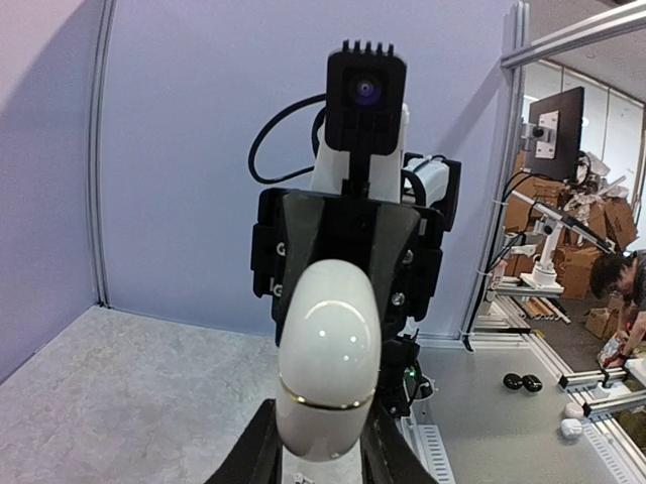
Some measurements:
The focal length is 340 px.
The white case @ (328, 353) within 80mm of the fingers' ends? Yes.
